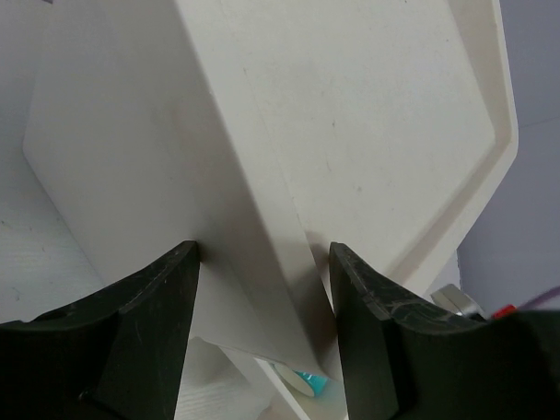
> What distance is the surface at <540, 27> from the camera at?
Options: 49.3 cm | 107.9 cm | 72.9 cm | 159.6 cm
49.3 cm
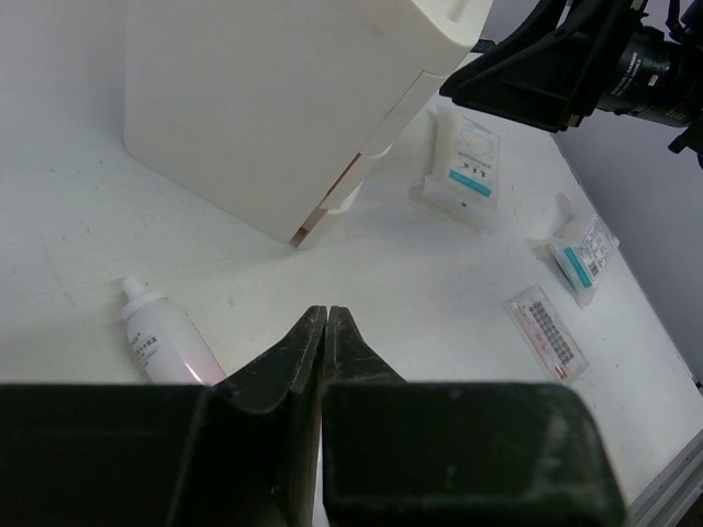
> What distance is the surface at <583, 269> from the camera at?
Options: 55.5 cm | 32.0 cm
55.5 cm
